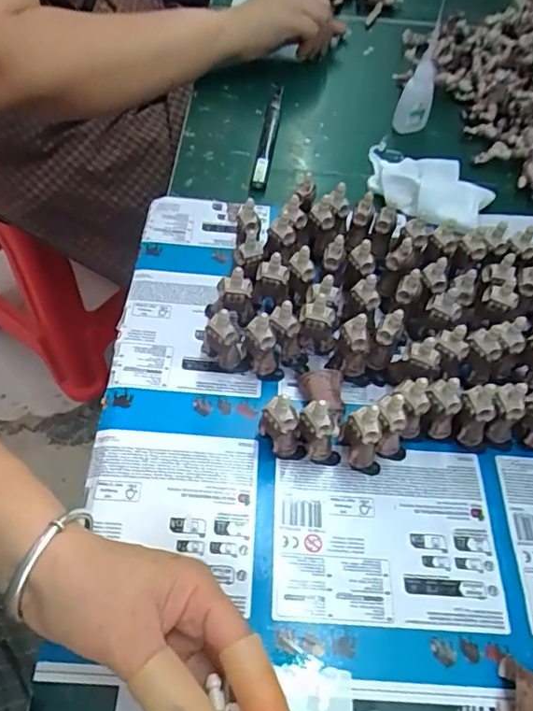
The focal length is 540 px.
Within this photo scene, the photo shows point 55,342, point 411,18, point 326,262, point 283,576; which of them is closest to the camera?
point 283,576

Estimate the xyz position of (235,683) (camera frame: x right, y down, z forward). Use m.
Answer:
(-0.014, 0.146, 0.240)

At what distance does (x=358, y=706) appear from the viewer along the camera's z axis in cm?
28.4

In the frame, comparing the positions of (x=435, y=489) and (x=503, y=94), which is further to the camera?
(x=503, y=94)

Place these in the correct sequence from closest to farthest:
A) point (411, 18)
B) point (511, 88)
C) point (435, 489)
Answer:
point (435, 489) < point (511, 88) < point (411, 18)

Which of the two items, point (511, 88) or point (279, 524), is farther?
point (511, 88)

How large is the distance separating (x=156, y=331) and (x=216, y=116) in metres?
0.276

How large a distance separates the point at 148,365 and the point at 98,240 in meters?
0.480

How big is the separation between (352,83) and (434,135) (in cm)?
13.8

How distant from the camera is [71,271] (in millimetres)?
976

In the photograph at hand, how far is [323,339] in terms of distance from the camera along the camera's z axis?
0.386m

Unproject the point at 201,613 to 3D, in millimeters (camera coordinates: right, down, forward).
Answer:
(-31, 120, 251)

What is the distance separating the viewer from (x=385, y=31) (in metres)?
0.668

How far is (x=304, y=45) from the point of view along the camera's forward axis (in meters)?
0.594

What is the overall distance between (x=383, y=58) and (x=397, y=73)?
5.5cm

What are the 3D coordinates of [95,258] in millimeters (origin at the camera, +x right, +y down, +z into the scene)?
(-262, -149, 827)

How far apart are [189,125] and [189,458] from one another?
36.0cm

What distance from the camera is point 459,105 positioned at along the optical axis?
58.0cm

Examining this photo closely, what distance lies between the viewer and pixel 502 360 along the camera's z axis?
37.8 centimetres

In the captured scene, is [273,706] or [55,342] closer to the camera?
[273,706]

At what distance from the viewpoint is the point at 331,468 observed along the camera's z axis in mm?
358

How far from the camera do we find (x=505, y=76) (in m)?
0.549

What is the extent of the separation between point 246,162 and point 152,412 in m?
0.278
